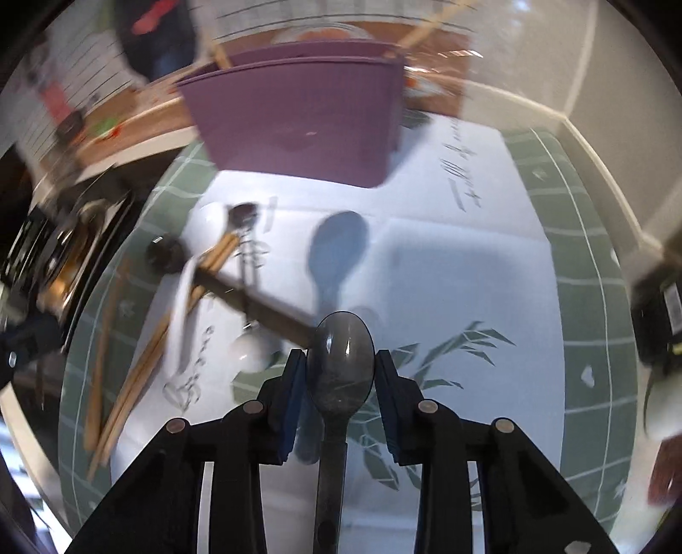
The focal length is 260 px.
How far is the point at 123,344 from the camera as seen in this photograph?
0.479 feet

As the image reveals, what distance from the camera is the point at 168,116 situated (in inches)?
11.05

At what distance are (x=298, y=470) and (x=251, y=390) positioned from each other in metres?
0.051

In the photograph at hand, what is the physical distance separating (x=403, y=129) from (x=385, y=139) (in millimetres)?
109

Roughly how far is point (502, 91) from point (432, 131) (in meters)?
0.116

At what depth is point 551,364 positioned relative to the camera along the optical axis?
122 millimetres

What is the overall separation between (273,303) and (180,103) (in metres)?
0.364

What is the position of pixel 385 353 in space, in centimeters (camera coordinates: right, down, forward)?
(2.1, 2.9, 11.6)

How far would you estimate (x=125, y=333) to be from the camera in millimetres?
150

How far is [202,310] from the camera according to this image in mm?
158

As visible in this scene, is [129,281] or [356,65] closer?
[356,65]

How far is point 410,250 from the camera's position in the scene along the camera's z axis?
16.6cm

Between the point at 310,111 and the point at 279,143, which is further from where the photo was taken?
the point at 279,143

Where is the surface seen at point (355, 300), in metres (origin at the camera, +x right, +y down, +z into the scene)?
(0.009, 0.006, 0.153)

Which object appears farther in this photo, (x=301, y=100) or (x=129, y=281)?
(x=129, y=281)

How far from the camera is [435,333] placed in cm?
14.1

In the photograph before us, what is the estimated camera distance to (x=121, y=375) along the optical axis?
135mm
